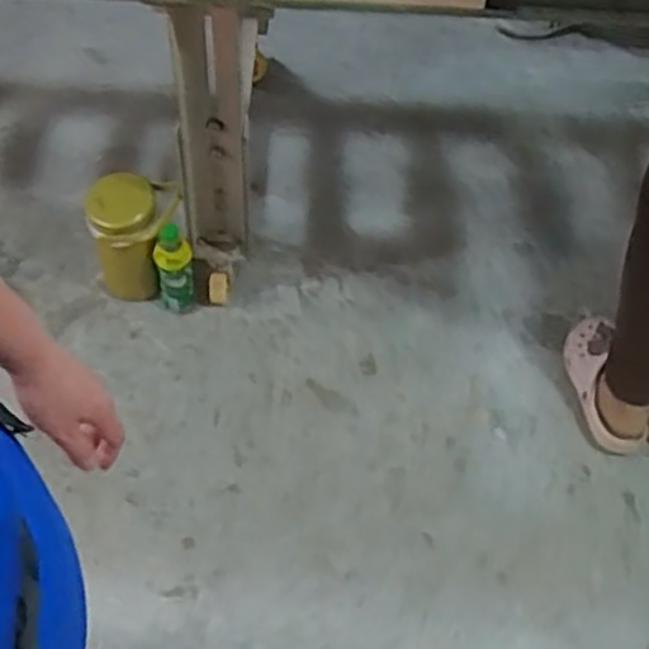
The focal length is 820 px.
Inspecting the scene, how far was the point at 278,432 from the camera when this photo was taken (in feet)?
4.655

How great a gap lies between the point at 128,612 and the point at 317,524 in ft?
1.031

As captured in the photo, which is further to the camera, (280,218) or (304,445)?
(280,218)

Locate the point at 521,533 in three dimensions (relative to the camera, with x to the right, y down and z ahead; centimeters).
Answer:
(30.1, 32.1, 133.2)

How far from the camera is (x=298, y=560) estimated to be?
1.283 metres

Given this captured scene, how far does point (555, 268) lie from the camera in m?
1.607

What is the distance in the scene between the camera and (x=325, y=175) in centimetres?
163.9

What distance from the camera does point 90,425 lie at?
632 millimetres

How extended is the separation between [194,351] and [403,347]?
378 mm

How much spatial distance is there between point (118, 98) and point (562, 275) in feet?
3.238

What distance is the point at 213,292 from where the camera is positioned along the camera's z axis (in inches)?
58.50

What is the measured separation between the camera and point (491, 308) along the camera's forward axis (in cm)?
155.2

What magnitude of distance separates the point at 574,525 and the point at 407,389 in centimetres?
33.3

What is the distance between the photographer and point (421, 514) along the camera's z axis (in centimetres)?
134.1

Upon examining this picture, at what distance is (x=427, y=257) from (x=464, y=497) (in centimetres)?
46.2

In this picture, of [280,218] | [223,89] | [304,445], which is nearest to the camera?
[223,89]

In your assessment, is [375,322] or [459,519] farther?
[375,322]

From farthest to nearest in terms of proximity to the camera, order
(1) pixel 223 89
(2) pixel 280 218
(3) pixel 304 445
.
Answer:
1. (2) pixel 280 218
2. (3) pixel 304 445
3. (1) pixel 223 89

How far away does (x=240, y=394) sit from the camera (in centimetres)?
143.4

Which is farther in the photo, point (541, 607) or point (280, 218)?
point (280, 218)

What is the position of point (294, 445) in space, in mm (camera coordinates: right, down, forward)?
(-54, 204, 1411)

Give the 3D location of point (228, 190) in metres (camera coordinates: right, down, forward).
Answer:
(-0.158, -0.219, 1.319)

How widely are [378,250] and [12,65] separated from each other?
1015 mm
